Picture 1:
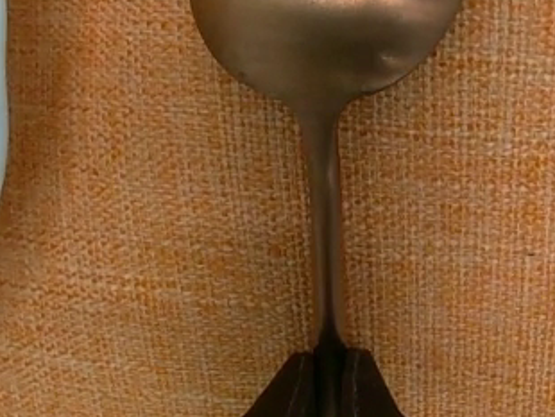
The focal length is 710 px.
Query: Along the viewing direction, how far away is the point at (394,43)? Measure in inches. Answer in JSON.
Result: {"answer_in": 5}
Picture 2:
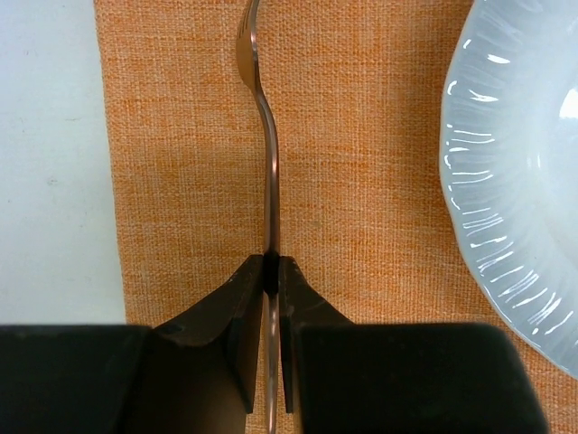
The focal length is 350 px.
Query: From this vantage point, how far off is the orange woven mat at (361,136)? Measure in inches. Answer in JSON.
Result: {"answer_in": 6}
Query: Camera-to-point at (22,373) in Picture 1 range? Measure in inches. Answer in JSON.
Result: {"answer_in": 7}
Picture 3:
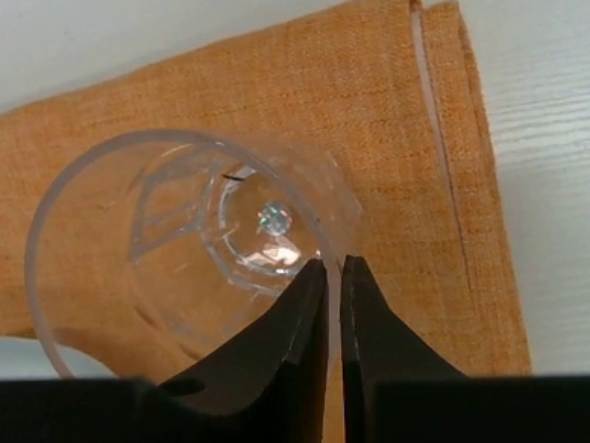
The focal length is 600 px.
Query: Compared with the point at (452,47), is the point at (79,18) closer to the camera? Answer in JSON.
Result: {"answer": false}
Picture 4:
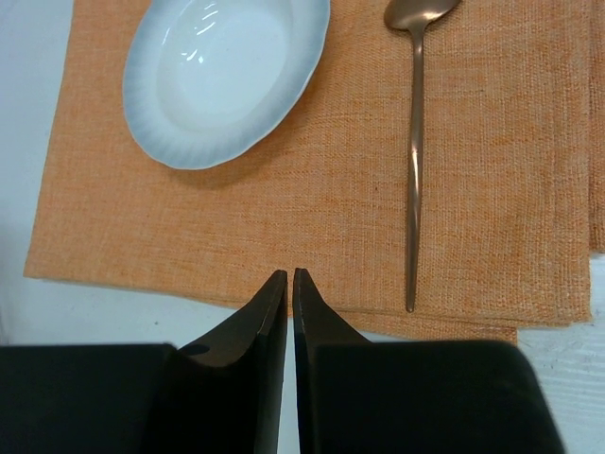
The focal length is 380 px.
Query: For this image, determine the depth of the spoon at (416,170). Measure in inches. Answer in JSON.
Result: {"answer_in": 8}
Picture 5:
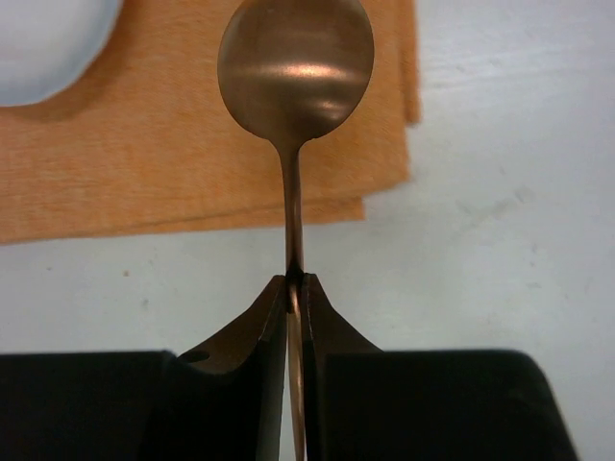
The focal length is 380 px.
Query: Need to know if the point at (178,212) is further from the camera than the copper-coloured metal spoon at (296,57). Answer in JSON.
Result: {"answer": true}
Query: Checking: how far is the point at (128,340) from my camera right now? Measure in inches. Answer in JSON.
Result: {"answer_in": 12}
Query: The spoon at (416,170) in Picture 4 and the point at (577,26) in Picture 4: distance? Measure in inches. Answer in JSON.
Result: {"answer_in": 4}
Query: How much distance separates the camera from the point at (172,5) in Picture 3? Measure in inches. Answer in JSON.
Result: {"answer_in": 11}
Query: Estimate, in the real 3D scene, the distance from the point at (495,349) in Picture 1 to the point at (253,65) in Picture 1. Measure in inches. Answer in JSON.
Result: {"answer_in": 3}
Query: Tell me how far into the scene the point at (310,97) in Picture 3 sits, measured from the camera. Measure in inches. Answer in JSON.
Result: {"answer_in": 10}
